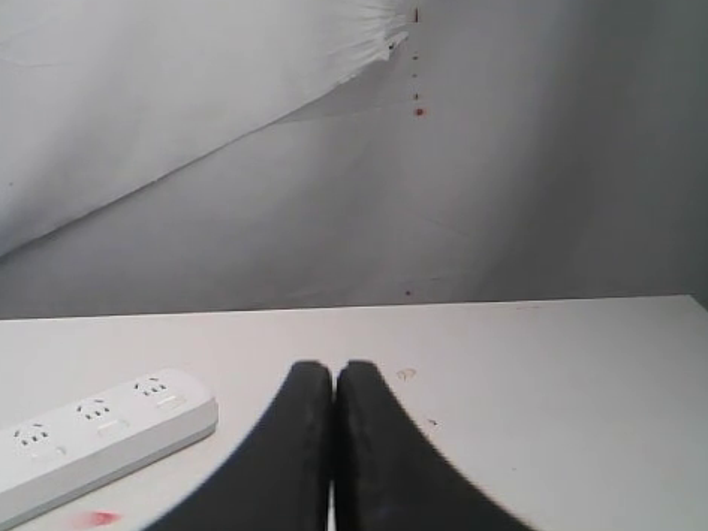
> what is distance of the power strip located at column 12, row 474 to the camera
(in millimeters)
~441 mm
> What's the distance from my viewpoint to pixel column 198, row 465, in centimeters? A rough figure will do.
~49 cm
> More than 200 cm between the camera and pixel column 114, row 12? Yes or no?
no
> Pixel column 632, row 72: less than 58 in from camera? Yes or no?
yes
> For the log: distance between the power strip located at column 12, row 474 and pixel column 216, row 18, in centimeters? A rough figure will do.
~59 cm
